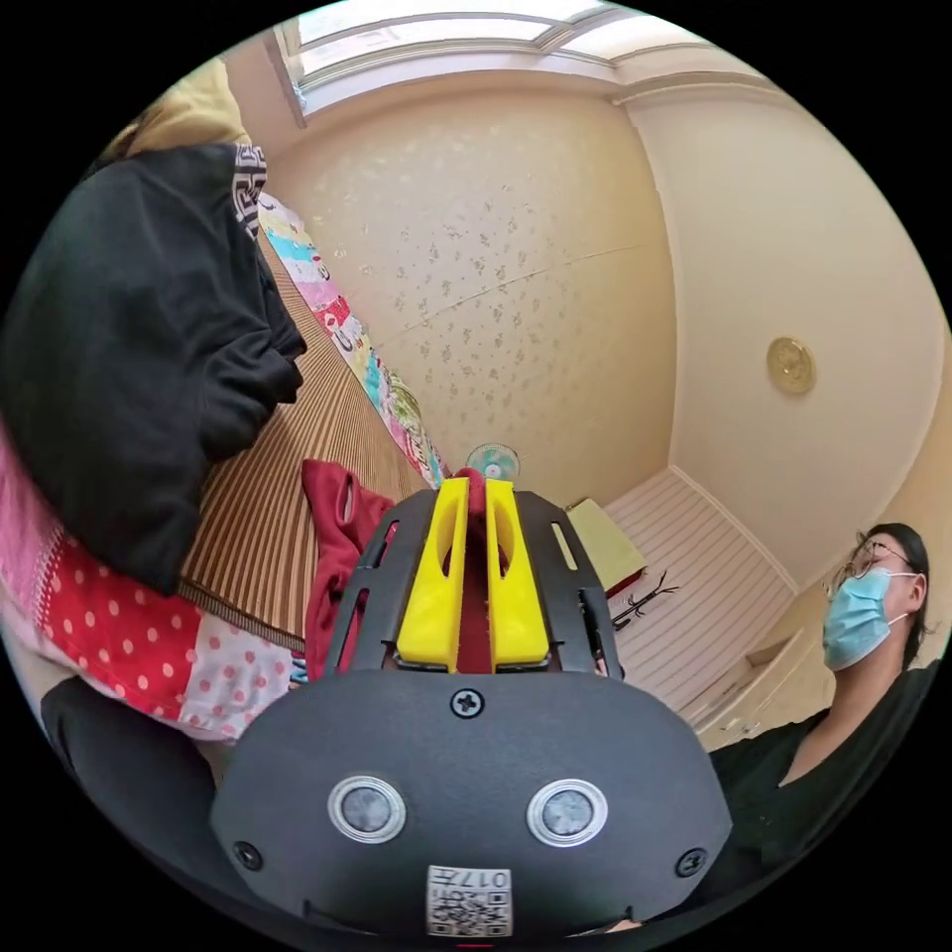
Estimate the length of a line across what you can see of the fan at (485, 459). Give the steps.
Physical span ≈ 34.1 cm
Endpoints: (467, 458), (518, 463)
Span in pixels = √((518 - 467)² + (463 - 458)²) = 51 px
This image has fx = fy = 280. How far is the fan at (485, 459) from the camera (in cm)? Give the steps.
Distance = focal length × physical span / span in pixels = 280 × 34.1 / 51 = 187.2 cm
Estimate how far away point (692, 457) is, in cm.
250.0
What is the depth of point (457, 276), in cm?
133.4
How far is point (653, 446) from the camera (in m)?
2.63
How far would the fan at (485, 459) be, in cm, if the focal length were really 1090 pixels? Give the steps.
Distance = focal length × physical span / span in pixels = 1090 × 34.1 / 51 = 728.8 cm
